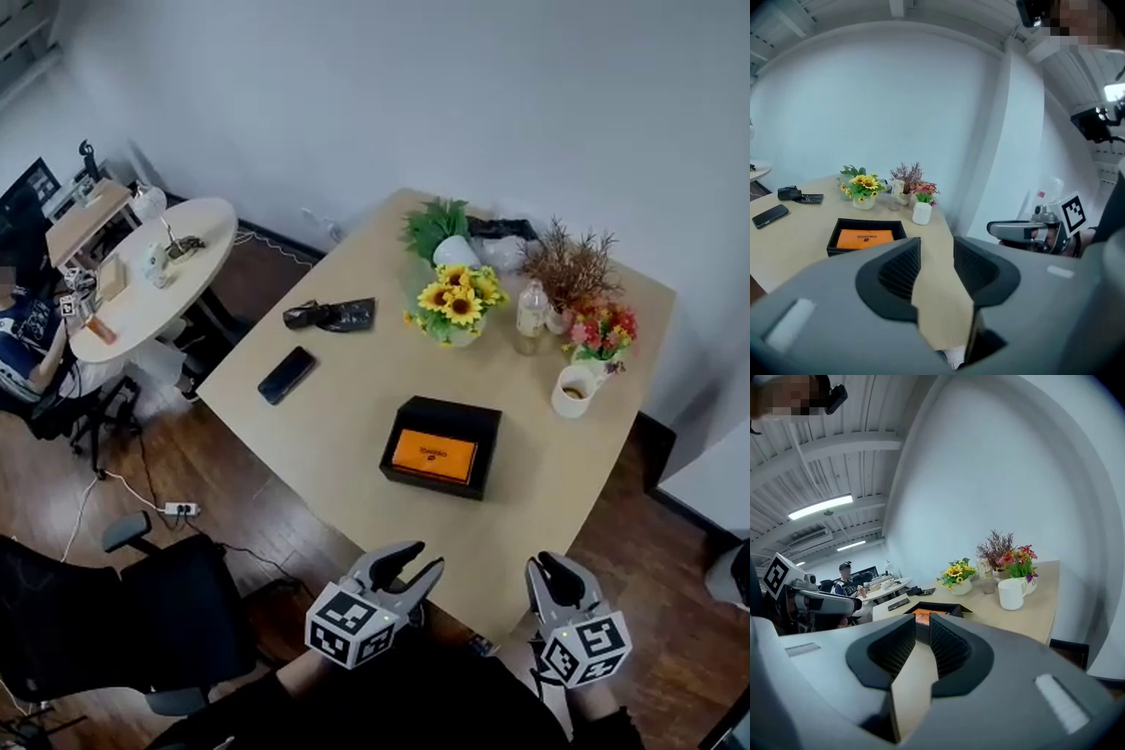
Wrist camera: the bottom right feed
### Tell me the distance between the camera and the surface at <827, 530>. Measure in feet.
7.9 feet

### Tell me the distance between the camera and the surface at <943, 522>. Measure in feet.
4.3 feet

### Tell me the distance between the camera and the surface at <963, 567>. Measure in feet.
2.1 feet

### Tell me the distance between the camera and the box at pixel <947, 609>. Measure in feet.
1.3 feet

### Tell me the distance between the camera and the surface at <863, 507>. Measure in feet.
7.5 feet

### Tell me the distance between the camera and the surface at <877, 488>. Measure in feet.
7.4 feet

